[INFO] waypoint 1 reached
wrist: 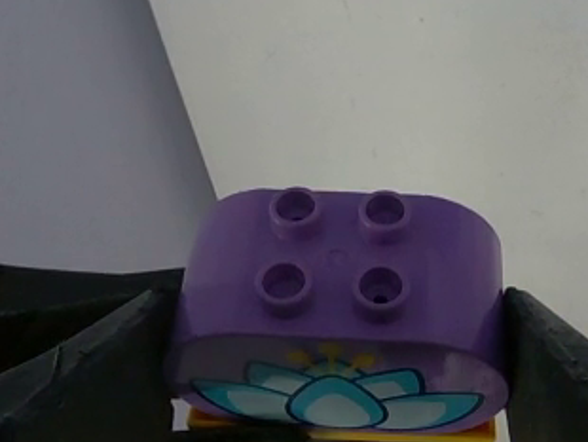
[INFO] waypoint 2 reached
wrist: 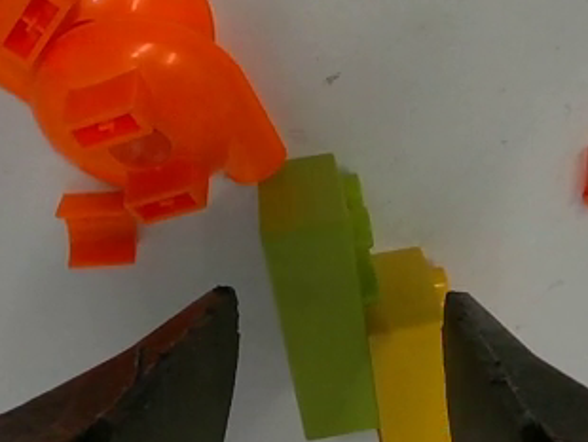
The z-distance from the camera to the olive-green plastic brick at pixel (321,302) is 0.165 metres.
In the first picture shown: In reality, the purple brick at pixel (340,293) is 0.057 metres wide.
